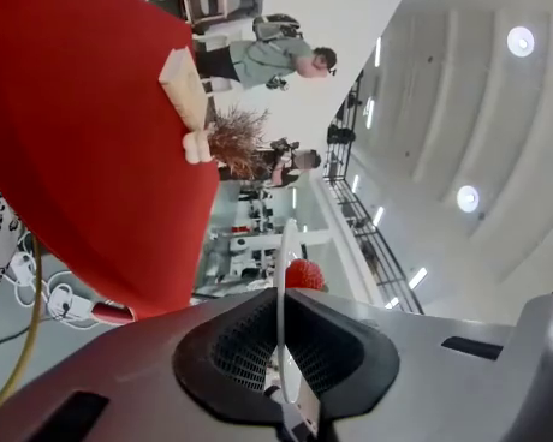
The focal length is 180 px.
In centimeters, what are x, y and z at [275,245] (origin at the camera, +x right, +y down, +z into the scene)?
(-1.2, 54.2, 397.0)

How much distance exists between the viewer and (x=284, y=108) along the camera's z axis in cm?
283.3

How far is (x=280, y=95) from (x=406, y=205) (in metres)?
4.40

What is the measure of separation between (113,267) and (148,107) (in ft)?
1.06

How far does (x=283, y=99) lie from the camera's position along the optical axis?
2.69 meters

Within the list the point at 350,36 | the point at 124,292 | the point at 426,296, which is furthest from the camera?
the point at 426,296

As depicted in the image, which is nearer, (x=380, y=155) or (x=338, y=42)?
(x=338, y=42)

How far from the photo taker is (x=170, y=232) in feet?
1.33

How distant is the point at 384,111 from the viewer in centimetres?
475.4

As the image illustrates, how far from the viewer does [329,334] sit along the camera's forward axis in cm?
7.2

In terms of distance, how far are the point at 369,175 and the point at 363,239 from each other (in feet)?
8.35

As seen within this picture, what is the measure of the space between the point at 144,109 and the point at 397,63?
6.51 metres

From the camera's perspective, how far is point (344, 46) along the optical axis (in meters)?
2.10

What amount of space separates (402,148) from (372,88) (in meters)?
2.18

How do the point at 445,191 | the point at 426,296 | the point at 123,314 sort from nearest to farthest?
the point at 123,314, the point at 426,296, the point at 445,191

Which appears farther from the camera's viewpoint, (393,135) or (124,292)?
(393,135)

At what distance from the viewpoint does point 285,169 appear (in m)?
1.84

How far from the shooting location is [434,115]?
11.364 feet

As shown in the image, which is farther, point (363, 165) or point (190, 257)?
point (363, 165)

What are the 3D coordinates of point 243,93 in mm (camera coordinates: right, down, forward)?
(-549, -2084, 2509)

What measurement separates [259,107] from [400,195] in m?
4.66

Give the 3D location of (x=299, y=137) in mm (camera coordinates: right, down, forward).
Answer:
(468, -1647, 3326)

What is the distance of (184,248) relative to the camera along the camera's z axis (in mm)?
475
